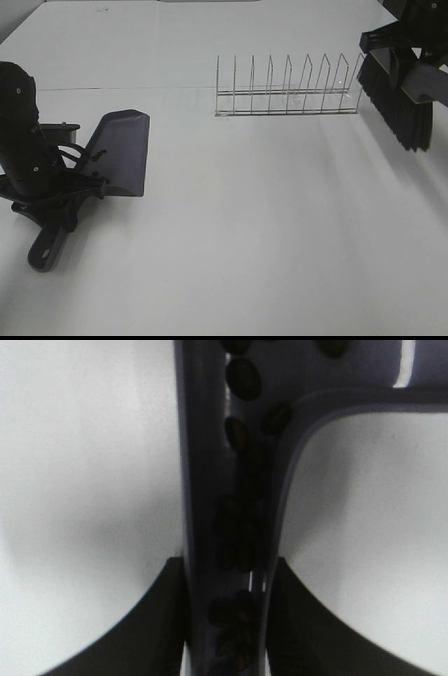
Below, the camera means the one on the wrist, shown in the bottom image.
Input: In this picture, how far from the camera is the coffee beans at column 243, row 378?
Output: 106 millimeters
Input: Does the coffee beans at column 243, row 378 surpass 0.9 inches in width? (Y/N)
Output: N
